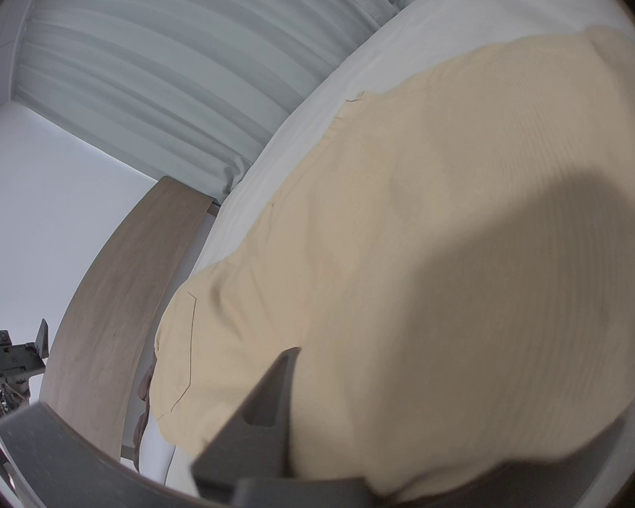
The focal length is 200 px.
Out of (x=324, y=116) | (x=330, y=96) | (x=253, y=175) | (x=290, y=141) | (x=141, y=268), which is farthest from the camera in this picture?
(x=141, y=268)

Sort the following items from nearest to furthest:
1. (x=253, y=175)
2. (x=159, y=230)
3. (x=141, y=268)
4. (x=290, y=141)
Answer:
(x=290, y=141) < (x=253, y=175) < (x=141, y=268) < (x=159, y=230)

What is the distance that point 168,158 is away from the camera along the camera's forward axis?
941 mm

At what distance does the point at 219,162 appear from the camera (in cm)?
103.3

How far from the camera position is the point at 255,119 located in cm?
86.5

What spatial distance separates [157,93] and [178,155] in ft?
1.288

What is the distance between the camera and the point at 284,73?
70.1 centimetres

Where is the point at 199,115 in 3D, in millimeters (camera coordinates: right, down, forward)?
(-629, -749, 813)

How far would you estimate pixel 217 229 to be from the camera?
29.04 inches

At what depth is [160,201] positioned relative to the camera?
951 mm

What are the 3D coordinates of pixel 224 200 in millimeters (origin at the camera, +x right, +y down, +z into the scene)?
(-619, -353, 1201)

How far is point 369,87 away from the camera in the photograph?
194mm

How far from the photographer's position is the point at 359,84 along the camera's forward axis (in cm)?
22.8

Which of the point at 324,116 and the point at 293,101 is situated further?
the point at 293,101

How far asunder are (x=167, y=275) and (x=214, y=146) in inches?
30.30

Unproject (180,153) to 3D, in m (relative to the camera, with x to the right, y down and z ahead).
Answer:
(-0.818, -0.602, 0.939)

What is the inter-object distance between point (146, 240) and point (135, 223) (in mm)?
126

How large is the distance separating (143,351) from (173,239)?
596 millimetres

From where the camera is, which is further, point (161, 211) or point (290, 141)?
point (161, 211)

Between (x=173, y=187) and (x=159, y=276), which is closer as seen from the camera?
(x=159, y=276)

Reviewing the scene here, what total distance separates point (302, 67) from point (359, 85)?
31.03 inches

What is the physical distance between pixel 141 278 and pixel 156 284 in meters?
0.080

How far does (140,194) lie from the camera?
0.933m
